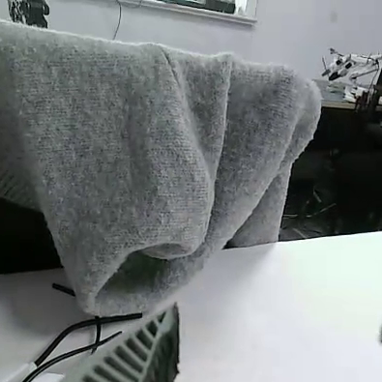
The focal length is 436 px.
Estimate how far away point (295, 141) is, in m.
0.44
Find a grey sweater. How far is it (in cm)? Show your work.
Position in the image: (119, 145)
Opposite edges: (68, 280), (110, 41)
Apparent size = √((110 − 68)² + (280 − 41)²) = 243 px
Actual size ≈ 20.0 cm
Depth = focal length × actual size / apparent size = 436 × 20.0 / 243 = 35.9 cm
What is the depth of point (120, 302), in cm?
40.6
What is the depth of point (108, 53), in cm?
34.1
